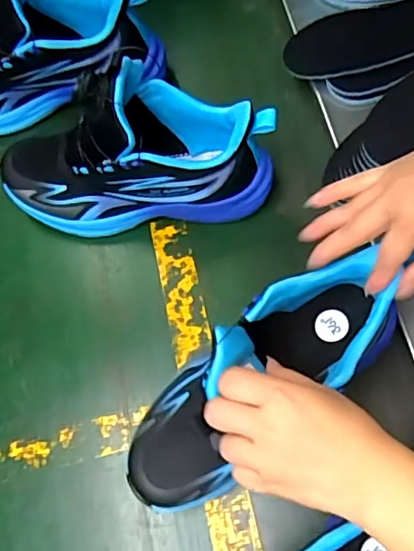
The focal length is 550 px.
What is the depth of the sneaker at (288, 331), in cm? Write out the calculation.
Edge pixels: (128, 480), (377, 255)
Actual span across the line of sight ≈ 24.0 cm
Apparent span = sqrt((377 - 128)^2 + (480 - 255)^2) = 336 px
Distance from the camera = focal length * actual span / apparent span = 550 * 24.0 / 336 = 39.3 cm
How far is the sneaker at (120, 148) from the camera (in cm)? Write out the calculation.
Edge pixels: (0, 166), (274, 166)
Actual span across the line of sight ≈ 23.8 cm
Apparent span = 274 - 0 = 274 px
Distance from the camera = focal length * actual span / apparent span = 550 * 23.8 / 274 = 47.8 cm
